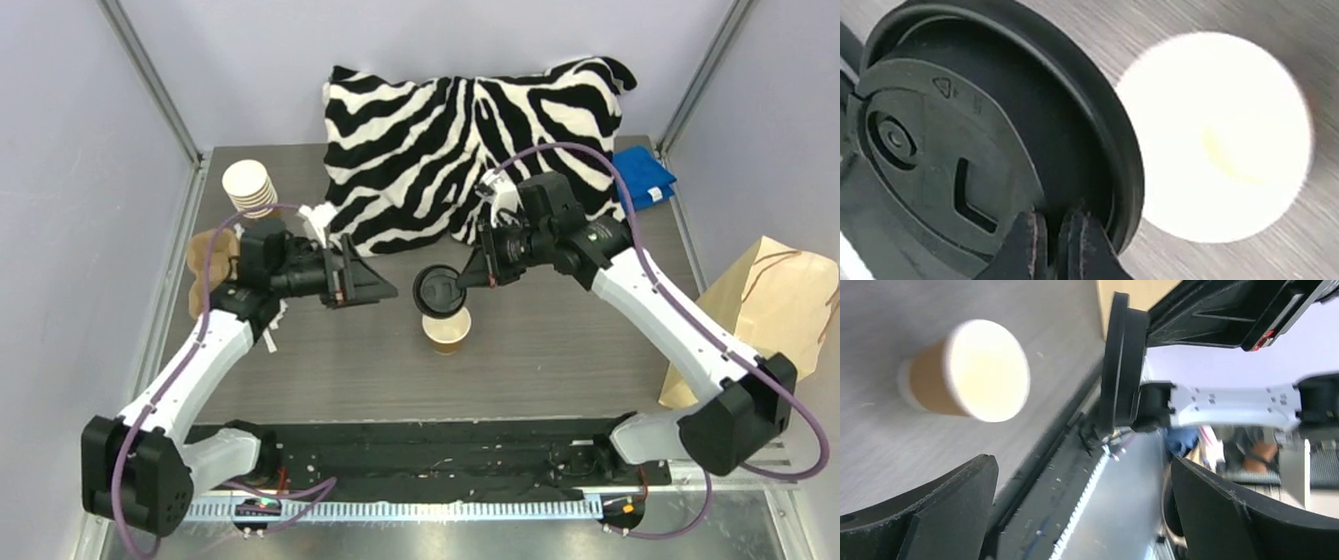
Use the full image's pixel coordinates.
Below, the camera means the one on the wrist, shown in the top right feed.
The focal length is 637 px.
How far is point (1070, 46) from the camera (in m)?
0.142
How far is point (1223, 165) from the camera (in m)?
0.357
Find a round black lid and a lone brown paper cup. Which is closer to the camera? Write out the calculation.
Round black lid: at (968, 143), depth ≈ 15.1 cm
Lone brown paper cup: at (1216, 138), depth ≈ 35.9 cm
Compare the depths: 15.1 < 35.9
Closer to the camera: round black lid
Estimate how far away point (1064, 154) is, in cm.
14.1
